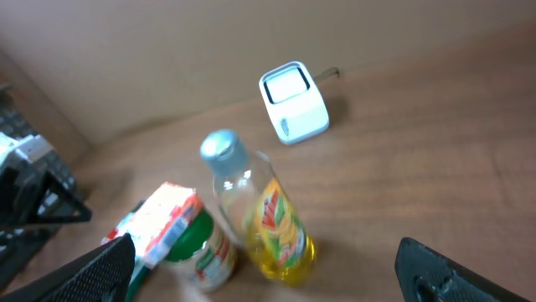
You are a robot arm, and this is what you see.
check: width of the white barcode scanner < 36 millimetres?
no
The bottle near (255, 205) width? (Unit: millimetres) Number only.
53
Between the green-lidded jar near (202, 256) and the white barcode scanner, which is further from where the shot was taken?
white barcode scanner
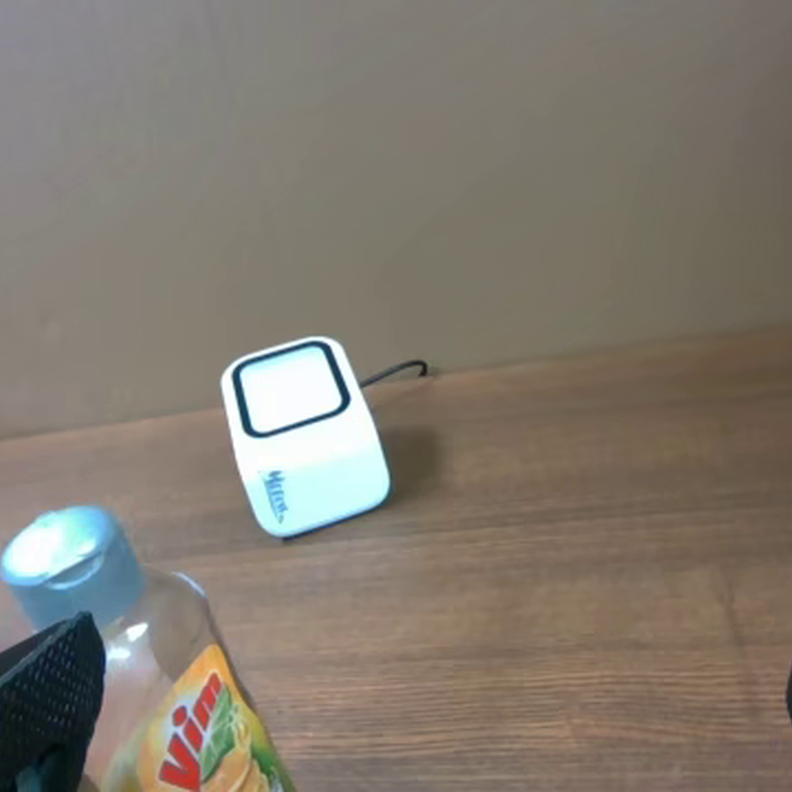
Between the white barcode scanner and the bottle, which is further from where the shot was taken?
white barcode scanner
